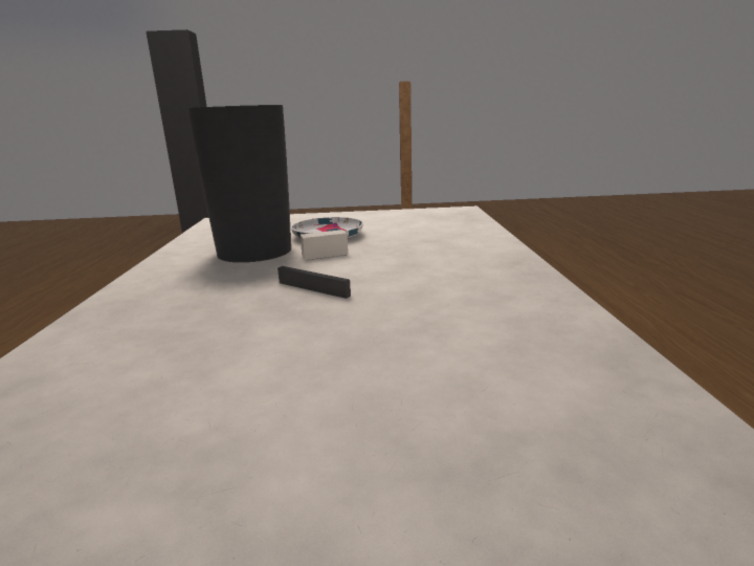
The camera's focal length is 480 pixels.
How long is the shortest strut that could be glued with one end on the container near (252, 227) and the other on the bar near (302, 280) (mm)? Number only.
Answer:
104
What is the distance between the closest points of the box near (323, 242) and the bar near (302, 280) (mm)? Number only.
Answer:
89
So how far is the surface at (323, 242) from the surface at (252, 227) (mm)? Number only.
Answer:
100
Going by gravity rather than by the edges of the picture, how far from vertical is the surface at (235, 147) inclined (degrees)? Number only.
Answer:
2
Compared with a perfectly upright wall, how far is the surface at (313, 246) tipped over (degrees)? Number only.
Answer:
0
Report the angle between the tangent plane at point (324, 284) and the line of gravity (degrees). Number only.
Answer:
0
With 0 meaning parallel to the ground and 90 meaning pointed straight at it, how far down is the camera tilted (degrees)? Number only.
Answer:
20
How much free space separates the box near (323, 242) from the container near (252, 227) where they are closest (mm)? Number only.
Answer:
28
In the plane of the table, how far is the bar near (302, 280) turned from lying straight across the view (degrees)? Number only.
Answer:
34
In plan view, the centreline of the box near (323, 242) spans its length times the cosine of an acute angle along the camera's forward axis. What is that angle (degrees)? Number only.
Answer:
72
